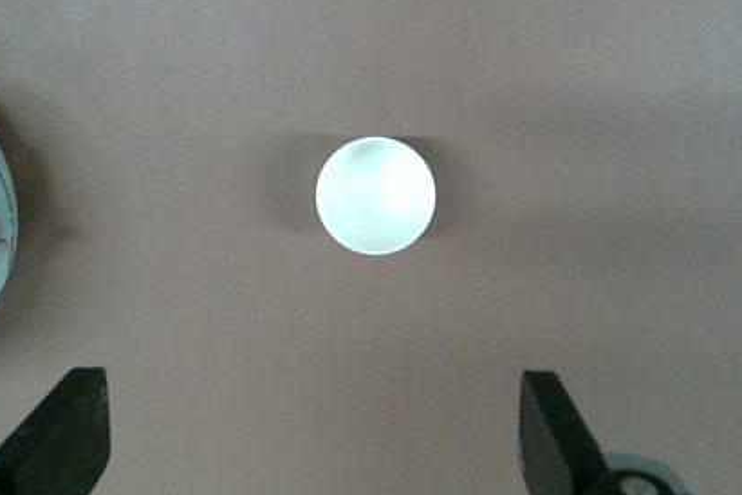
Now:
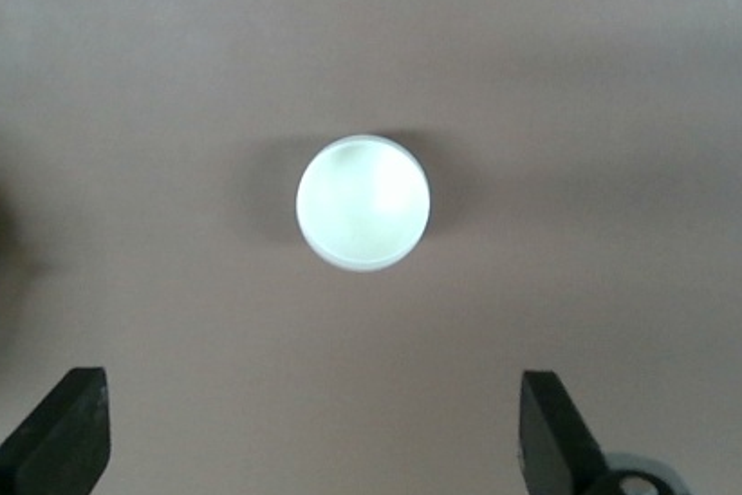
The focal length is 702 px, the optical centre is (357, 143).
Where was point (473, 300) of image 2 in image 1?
[464, 300]
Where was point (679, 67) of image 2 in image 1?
[669, 104]
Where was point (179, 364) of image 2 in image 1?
[187, 334]
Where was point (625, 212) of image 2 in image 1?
[610, 231]
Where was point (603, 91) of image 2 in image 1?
[599, 119]
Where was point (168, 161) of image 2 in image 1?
[198, 145]
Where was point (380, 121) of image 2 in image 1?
[394, 127]
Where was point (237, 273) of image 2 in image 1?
[249, 255]
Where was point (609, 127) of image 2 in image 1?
[602, 152]
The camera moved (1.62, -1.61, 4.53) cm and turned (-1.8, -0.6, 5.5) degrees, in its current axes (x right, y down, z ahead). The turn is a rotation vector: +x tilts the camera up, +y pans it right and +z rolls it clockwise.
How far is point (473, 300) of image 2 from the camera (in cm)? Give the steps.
Same point in image 1: (464, 300)
Lens distortion: small
Without the rotation = (464, 300) rotated by (1.8, 0.6, -5.5) degrees = (484, 266)
Parallax in y = 266 - 300 = -34 px
Pixels from centre = 266 - 143 = 123 px
Depth = (focal length × move down - pixels from centre × move ahead) / parallax = (702 × (-1.61) - 123 × 4.53) / (-34) = (-1130.22 - 557.19) / (-34) = -1687.41 / (-34) = 49.6 cm
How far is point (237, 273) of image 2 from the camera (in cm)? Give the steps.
Same point in image 1: (249, 255)
Lens distortion: small
Without the rotation = (249, 255) rotated by (1.8, 0.6, -5.5) degrees = (267, 242)
Parallax in y = 242 - 273 = -31 px
Pixels from centre = 242 - 143 = 99 px
Depth = (focal length × move down - pixels from centre × move ahead) / parallax = (702 × (-1.61) - 99 × 4.53) / (-31) = (-1130.22 - 448.47) / (-31) = -1578.69 / (-31) = 50.9 cm
